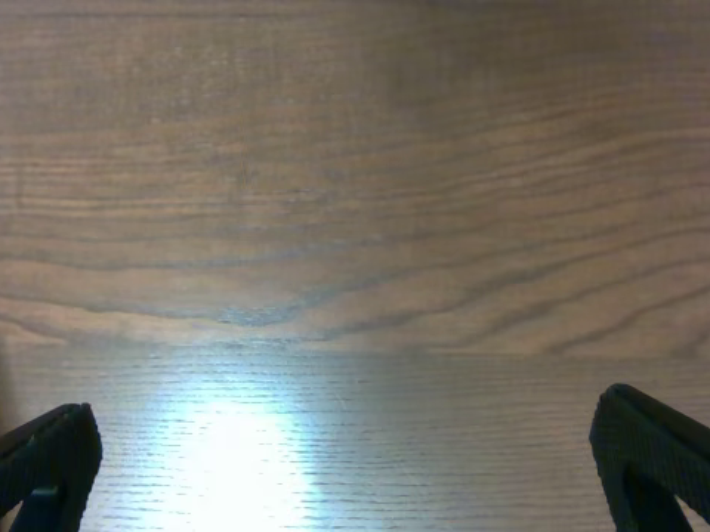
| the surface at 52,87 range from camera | 27.6 centimetres |
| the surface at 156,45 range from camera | 27.1 centimetres |
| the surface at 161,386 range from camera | 28.3 centimetres |
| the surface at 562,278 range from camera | 26.8 centimetres |
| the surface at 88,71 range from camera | 27.4 centimetres |
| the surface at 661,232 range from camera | 26.4 centimetres |
